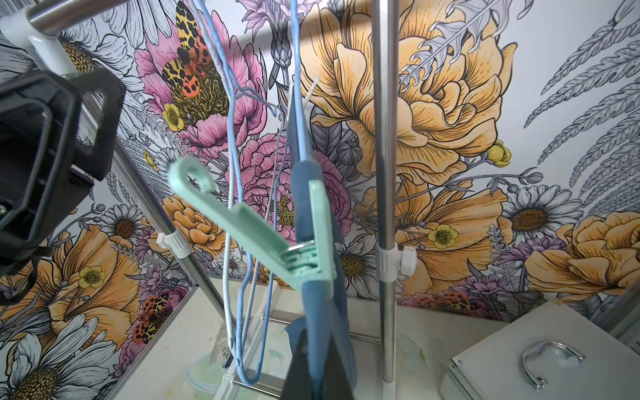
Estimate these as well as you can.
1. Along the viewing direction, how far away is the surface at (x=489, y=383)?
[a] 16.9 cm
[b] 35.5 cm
b
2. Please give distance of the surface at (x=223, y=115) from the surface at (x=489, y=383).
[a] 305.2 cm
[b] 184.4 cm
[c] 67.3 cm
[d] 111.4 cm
c
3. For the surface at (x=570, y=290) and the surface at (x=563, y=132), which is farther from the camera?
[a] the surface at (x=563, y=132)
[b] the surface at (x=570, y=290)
b
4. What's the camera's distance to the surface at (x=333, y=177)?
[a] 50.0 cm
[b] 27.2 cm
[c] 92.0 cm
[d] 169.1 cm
a
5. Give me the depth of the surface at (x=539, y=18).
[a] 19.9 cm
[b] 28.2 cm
b
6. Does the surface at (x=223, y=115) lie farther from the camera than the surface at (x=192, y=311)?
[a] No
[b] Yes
a
